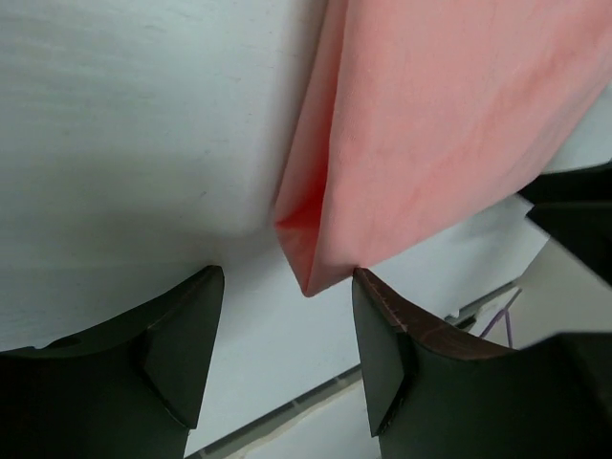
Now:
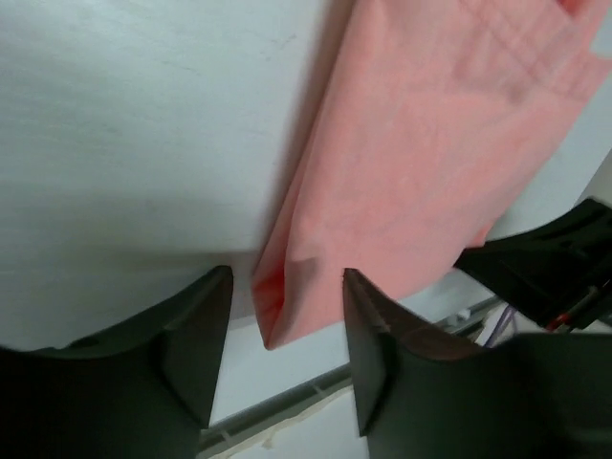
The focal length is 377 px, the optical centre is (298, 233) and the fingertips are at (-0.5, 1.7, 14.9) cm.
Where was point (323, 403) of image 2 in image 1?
[299, 417]
